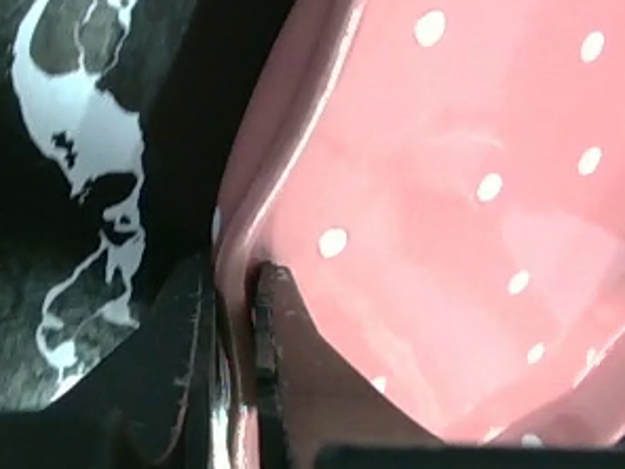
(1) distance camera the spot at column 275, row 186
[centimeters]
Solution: 12.2
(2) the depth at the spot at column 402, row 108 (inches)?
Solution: 5.9
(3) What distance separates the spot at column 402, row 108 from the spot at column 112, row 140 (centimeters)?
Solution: 5.3
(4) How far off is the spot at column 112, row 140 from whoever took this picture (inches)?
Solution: 5.0
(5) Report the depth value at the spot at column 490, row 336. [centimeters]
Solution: 20.9
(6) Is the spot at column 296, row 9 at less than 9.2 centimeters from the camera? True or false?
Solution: False
